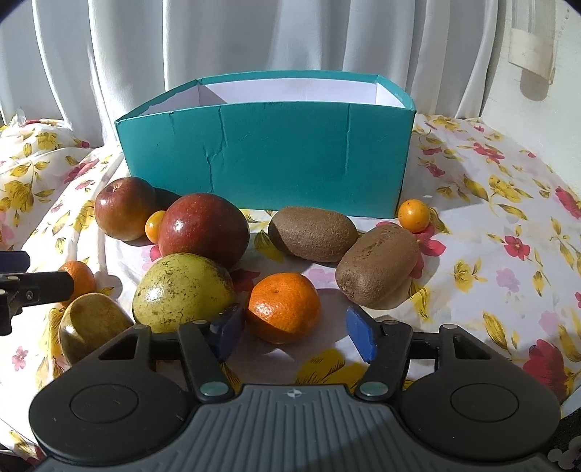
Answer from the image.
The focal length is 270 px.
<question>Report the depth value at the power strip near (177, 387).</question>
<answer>I don't see any power strip in this image.</answer>
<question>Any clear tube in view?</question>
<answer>Nope.</answer>
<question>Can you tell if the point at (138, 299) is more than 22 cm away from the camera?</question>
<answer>Nope.</answer>
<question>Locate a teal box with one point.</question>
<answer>(269, 153)</answer>
